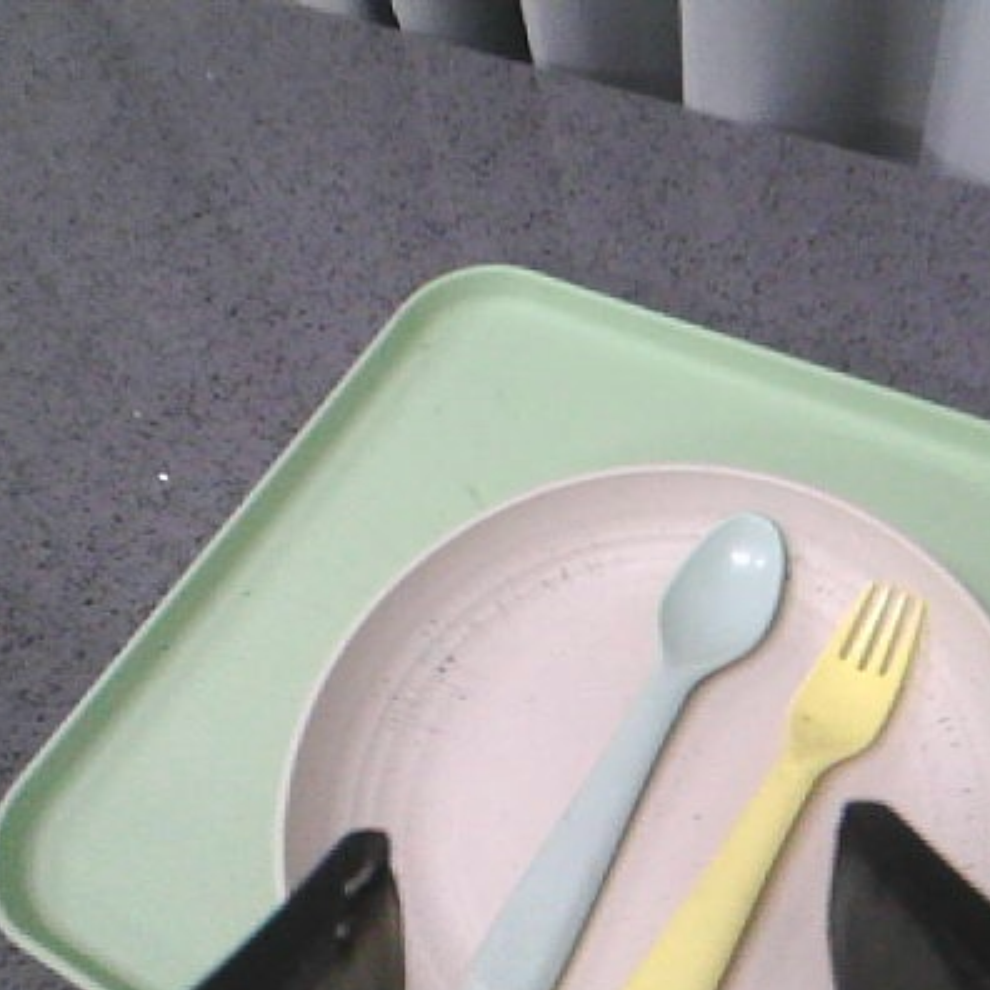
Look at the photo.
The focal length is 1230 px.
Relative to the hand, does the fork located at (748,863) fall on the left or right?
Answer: The fork located at (748,863)? right.
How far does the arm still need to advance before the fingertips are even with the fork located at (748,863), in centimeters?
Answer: Something like 18.0 centimeters.
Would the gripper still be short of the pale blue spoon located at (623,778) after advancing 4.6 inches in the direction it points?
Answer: Yep.
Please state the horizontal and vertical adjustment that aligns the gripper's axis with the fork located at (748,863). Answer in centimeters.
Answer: The sideways and vertical offset from the gripper's axis to the fork located at (748,863) is 3.4 centimeters to the right and 11.6 centimeters down.
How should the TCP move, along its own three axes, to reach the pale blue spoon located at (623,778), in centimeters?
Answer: Move 0.1 centimeters to the right, 10.3 centimeters down and 20.2 centimeters forward.
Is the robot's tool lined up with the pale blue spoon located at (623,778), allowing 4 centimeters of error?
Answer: Nope.
